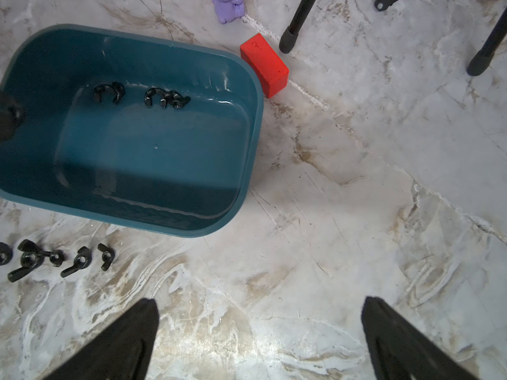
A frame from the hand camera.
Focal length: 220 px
The gripper is lined up with the red block once it moves 2 mm right and 92 mm up.
The forward offset of the red block from the gripper's fingertips along the gripper's axis is 212 mm.
